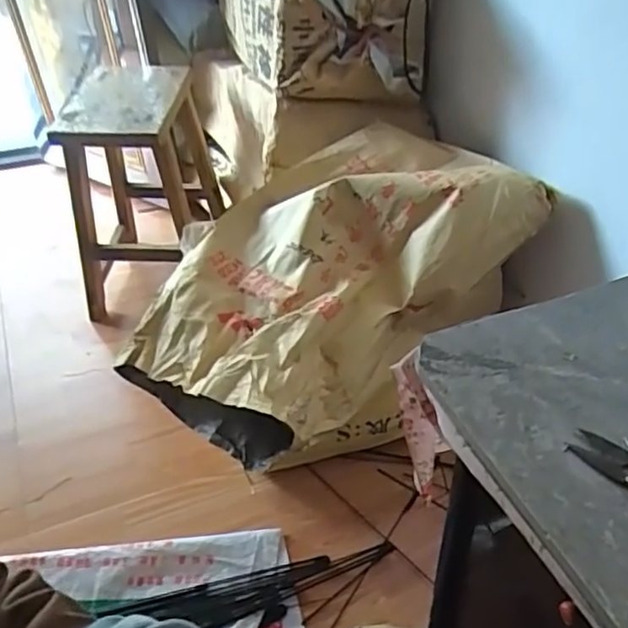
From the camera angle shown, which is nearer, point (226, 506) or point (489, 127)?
point (226, 506)

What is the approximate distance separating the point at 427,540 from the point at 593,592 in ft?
3.21

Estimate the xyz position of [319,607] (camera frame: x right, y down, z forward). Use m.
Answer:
(0.008, 0.522, 1.123)

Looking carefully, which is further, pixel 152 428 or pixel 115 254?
pixel 115 254

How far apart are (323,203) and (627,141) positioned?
36.36 inches

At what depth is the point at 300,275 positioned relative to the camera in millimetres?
1275

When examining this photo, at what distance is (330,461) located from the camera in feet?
4.57

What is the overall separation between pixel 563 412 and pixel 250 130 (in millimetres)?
1477

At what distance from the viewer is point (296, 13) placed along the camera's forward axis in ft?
4.67

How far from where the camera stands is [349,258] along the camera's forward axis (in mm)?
1340

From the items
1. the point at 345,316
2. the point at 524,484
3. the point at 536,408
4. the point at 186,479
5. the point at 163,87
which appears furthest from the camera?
the point at 163,87

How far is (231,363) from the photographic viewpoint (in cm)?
109.4

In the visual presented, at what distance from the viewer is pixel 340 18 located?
1424 mm

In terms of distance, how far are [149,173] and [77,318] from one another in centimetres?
70.4

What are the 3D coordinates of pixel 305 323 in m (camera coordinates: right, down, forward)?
(-0.014, 0.019, 1.143)

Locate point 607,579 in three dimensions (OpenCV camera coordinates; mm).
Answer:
(158, 143, 329)

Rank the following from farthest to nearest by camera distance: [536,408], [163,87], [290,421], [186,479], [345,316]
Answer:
[163,87], [186,479], [345,316], [290,421], [536,408]

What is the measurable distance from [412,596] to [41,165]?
2.26 m

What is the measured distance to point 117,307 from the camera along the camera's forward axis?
2.07 metres

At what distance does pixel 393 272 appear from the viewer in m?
1.27

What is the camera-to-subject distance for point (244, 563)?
120.1 cm

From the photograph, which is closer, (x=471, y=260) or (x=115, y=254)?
(x=471, y=260)

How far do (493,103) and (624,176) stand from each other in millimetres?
444
